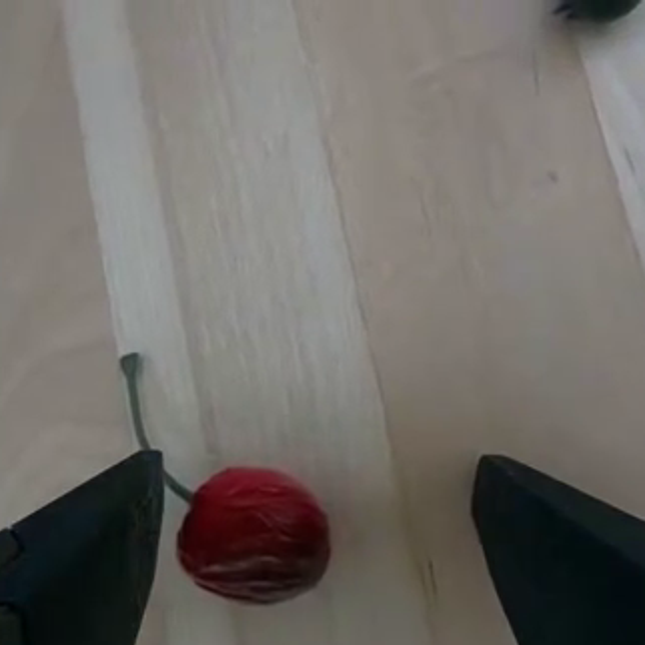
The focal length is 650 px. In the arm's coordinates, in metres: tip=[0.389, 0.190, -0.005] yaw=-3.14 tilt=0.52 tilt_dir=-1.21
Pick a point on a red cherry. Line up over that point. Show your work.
Red cherry: pixel (253, 531)
Where the gripper would land: (326, 479)
Offset right in the picture ≈ -0.010 m
Offset up in the picture ≈ -0.007 m
Picture right, in the arm's axes = (cos(yaw), sin(yaw)) = (cos(-3.14), sin(-3.14)) = (-1.000, -0.002)
Picture up, in the arm's axes = (-sin(yaw), cos(yaw)) = (0.002, -1.000)
Move = offset right × picture right + offset up × picture up = -0.010 × (-1.000, -0.002) + (-0.007) × (0.002, -1.000) = (0.010, 0.007) m
Target = tip + move = (0.389, 0.190) + (0.010, 0.007) = (0.399, 0.197) m
Length of the move = √(0.010² + 0.007²) = 0.012 m
Lined up before the move (within 0.02 m)? 0.012 < 0.02, so yes
